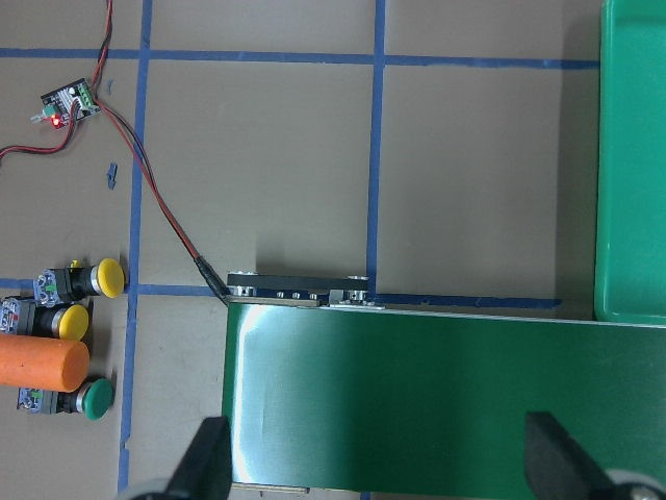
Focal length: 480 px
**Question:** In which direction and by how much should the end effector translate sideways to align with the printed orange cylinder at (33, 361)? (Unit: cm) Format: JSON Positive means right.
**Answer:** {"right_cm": -28.1}

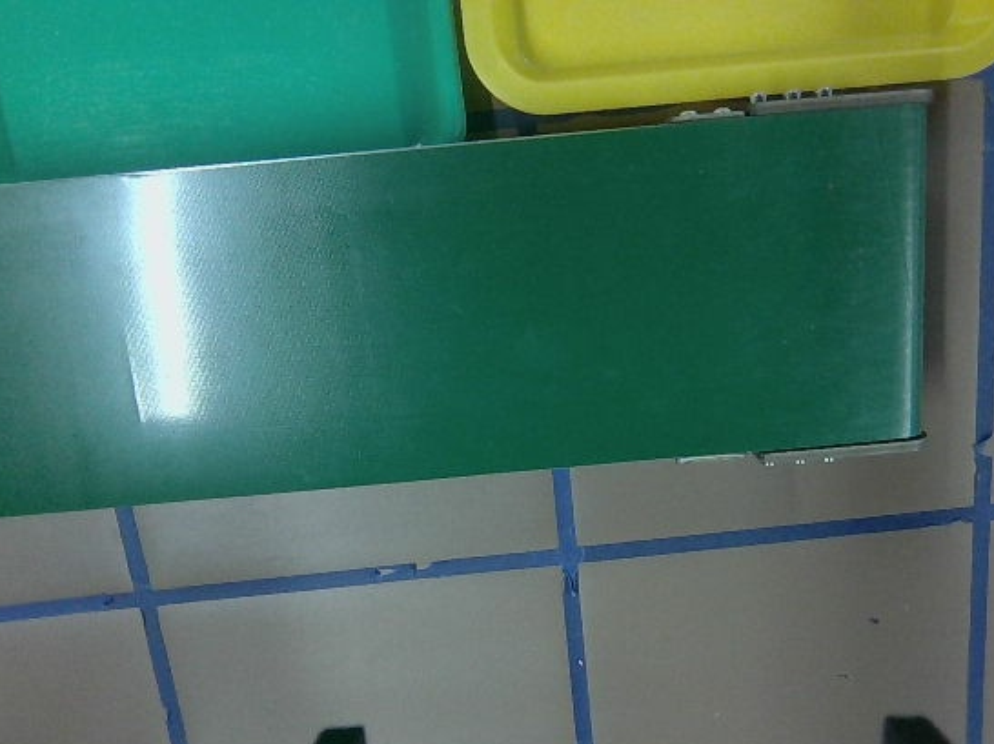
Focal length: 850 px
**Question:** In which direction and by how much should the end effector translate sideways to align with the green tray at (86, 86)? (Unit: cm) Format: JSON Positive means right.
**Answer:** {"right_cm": -24.6}

